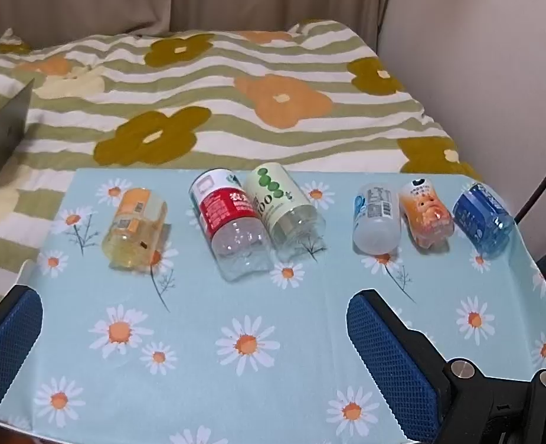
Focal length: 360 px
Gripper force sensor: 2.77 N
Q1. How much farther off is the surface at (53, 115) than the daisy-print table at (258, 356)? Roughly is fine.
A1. Looks like 54 cm.

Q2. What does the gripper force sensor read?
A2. The gripper force sensor reads 2.77 N.

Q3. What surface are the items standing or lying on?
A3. a light blue daisy-print surface

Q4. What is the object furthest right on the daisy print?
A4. a container with a blue label

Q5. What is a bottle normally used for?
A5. holding drinks

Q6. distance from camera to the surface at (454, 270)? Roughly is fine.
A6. Approximately 46 cm.

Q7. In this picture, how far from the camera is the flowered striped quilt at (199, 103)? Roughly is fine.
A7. 94 cm or so.

